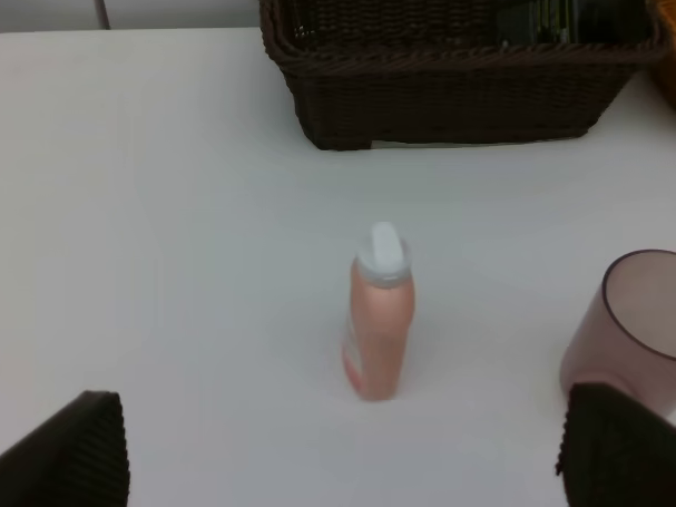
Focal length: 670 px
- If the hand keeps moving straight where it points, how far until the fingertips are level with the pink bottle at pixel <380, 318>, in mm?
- Around 198 mm
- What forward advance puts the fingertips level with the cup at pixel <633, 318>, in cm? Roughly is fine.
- Around 23 cm
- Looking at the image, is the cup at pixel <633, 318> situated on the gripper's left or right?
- Right
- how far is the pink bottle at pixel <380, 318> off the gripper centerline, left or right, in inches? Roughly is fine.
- Right by 1 in
